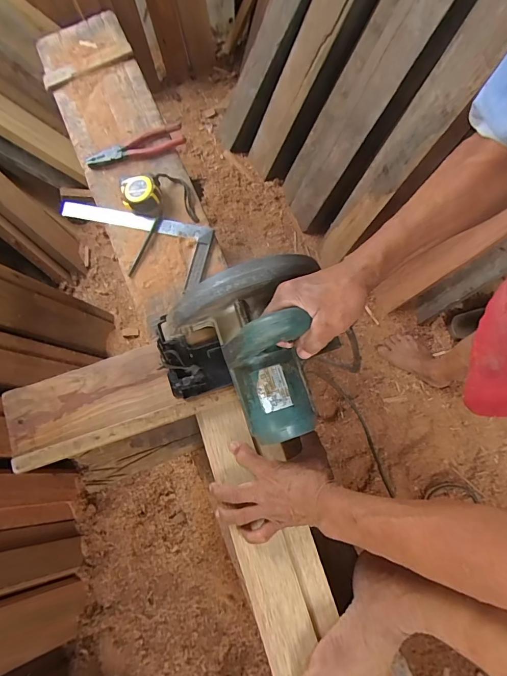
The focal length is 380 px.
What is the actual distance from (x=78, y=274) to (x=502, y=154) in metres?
1.047

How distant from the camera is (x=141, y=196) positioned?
66.4 centimetres

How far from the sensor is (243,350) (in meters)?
0.422

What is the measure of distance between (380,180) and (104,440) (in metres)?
0.839

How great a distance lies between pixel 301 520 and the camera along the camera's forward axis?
46.7cm

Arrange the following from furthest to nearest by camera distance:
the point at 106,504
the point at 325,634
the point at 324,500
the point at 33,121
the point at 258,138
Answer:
the point at 258,138
the point at 33,121
the point at 106,504
the point at 325,634
the point at 324,500

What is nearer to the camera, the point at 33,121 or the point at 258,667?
the point at 258,667

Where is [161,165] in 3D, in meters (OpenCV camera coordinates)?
(-0.173, -0.324, 0.710)

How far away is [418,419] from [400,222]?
2.980 ft

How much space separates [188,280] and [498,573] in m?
0.559

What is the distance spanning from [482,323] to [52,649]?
101.5cm

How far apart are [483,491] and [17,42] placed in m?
1.687

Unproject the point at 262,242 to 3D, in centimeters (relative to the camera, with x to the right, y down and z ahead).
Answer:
(3.0, -32.2, 128.0)

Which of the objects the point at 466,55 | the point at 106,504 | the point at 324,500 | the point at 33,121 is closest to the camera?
the point at 324,500

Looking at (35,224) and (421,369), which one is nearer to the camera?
(35,224)

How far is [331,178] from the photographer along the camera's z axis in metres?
1.080

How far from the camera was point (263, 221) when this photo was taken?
129.8cm

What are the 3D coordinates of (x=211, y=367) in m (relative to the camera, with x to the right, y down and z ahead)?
(-0.059, 0.042, 0.535)

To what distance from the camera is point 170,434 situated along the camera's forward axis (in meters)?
0.588

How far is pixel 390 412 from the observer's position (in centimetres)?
117.4

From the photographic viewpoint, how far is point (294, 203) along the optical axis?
4.130 ft

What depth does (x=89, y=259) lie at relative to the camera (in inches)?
44.54

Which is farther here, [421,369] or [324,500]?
[421,369]
